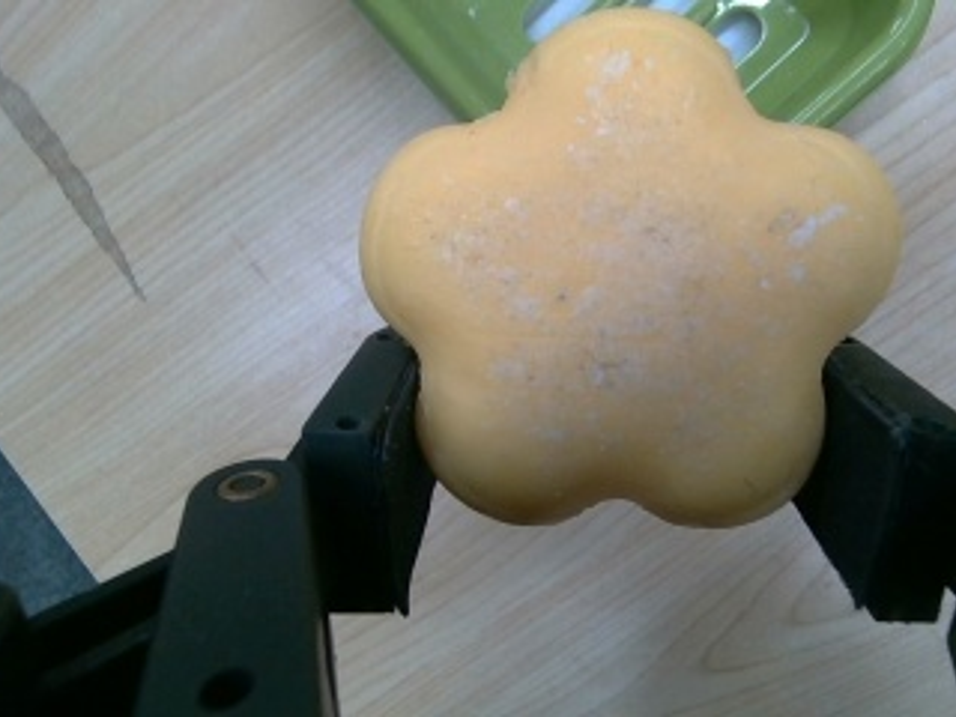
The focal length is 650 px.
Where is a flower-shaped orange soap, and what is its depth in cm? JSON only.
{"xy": [631, 243], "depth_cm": 6.8}
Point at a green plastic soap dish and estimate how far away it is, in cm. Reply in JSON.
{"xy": [817, 49], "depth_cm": 15.4}
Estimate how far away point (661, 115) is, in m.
0.067
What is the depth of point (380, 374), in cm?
8.3
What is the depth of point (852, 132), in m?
0.161
